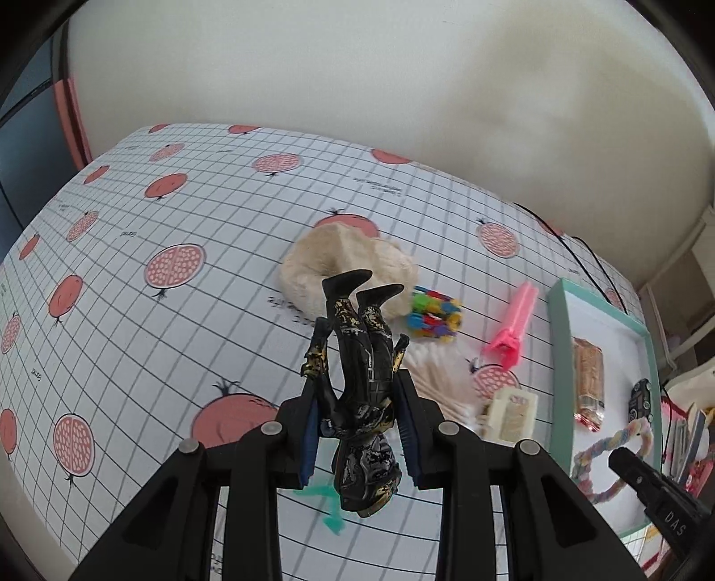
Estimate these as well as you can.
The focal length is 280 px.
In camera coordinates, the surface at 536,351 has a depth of 23.4 cm.
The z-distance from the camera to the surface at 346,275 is 12.1 cm.
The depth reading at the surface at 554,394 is 20.7 cm.
